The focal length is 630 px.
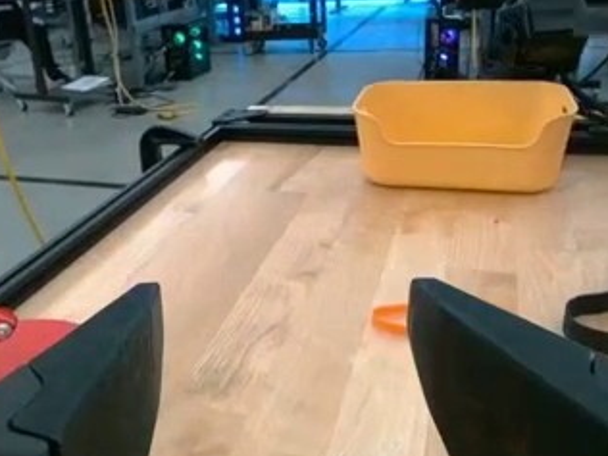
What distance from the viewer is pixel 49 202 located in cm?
283.6

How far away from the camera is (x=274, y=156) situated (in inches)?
29.37

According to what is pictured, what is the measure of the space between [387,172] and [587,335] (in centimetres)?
26.8

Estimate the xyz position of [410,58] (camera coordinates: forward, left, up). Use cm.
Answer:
(437.6, -72.5, 117.5)

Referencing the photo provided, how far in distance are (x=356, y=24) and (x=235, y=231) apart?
15.344 ft

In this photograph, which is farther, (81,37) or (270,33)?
(270,33)

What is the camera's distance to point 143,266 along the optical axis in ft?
1.66

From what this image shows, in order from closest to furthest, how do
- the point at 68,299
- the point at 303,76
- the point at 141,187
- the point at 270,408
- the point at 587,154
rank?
the point at 270,408, the point at 68,299, the point at 141,187, the point at 587,154, the point at 303,76

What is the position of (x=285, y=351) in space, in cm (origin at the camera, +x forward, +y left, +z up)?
(39.9, 1.3, -7.7)

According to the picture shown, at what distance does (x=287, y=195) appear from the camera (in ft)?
2.08

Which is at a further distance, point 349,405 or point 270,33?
point 270,33

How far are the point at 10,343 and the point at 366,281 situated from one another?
25.1 cm

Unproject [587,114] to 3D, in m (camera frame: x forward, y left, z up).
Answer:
(0.733, -0.314, 0.128)

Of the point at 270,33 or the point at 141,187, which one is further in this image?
the point at 270,33

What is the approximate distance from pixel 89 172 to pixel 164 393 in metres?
3.05

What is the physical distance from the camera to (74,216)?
8.812 feet

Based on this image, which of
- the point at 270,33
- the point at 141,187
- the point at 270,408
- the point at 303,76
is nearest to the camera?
the point at 270,408

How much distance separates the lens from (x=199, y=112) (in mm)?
3866

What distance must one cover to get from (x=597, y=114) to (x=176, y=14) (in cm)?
434.2

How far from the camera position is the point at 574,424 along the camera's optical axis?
0.07m

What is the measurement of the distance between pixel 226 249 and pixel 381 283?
0.14 m

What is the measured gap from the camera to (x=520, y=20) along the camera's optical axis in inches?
25.66

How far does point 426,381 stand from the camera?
0.10m
